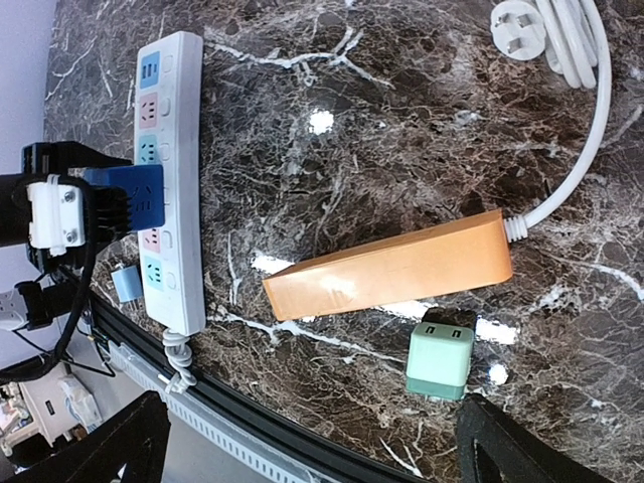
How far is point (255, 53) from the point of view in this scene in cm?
25.5

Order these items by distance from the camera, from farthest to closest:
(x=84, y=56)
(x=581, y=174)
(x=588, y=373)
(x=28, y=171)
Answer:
(x=84, y=56) → (x=28, y=171) → (x=588, y=373) → (x=581, y=174)

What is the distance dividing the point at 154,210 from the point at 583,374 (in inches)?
14.60

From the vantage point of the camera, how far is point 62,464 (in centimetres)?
4.9

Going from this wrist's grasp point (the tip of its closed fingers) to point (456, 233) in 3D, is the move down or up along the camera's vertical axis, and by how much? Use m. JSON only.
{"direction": "up", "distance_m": 0.056}

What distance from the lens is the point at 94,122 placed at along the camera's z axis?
0.422m

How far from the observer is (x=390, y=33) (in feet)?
0.648

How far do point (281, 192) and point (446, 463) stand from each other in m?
0.268

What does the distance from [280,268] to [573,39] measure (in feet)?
0.844

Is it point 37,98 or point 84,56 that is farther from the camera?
point 37,98

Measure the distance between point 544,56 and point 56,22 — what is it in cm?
83.7

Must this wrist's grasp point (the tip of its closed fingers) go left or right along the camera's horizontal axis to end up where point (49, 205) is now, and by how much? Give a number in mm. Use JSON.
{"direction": "left", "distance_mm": 170}

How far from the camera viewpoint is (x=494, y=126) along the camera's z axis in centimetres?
17.9

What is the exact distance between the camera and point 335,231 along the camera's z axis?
0.824ft

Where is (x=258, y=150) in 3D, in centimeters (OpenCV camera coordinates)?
(-4.4, -7.5, 27.3)

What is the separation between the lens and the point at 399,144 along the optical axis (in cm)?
21.3

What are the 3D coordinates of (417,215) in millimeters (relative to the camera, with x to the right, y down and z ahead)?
(68, -17, 217)

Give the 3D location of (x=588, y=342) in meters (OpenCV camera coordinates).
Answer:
(0.179, 0.065, 0.168)

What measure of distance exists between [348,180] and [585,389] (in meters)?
0.228

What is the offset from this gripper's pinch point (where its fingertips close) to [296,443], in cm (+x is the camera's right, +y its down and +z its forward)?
(-1.8, 16.1, 23.0)

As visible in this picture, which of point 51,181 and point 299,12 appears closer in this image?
point 51,181

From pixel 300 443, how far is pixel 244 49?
0.383 meters

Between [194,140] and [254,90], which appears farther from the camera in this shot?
[194,140]

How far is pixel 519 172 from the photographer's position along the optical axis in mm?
177

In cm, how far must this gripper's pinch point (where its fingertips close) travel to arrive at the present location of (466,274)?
10.8

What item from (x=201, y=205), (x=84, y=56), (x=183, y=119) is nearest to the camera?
(x=183, y=119)

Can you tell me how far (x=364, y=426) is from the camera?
0.897 ft
